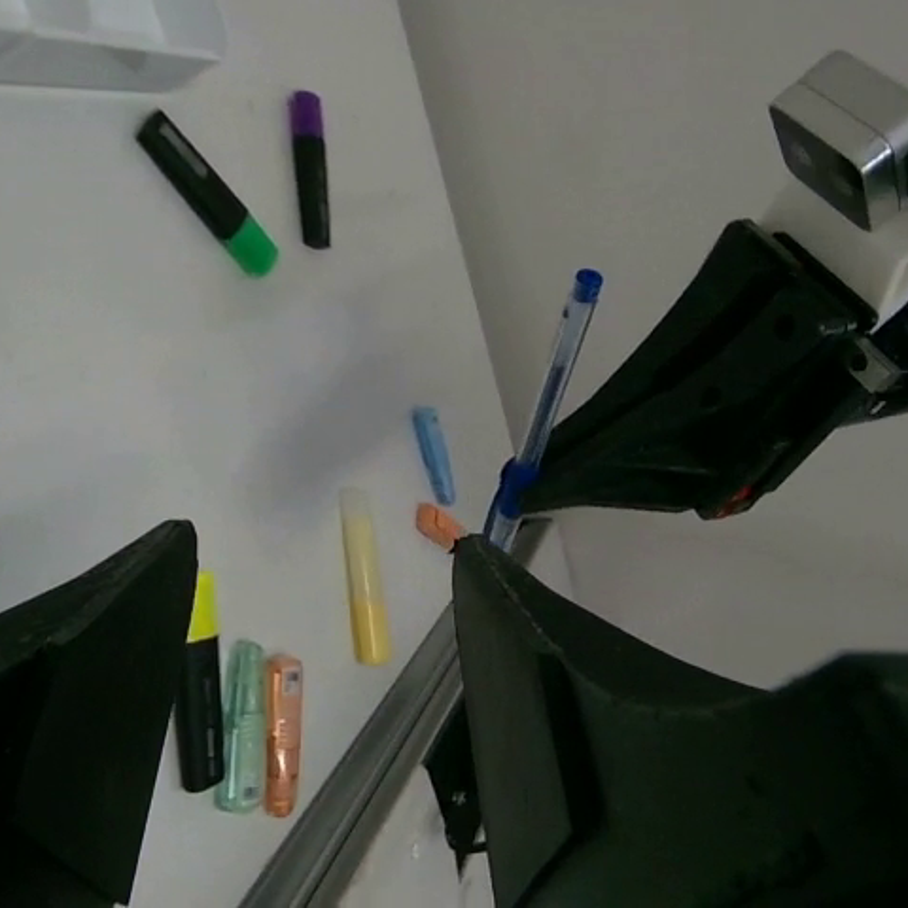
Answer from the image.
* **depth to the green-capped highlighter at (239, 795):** 37.3 cm
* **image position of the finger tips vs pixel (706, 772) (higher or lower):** higher
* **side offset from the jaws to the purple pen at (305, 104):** left 2.8 cm
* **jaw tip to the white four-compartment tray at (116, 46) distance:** 28.1 cm
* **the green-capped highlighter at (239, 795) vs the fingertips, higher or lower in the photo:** lower
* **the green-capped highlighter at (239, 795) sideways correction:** left 5.0 cm
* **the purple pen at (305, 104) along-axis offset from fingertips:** 42.3 cm
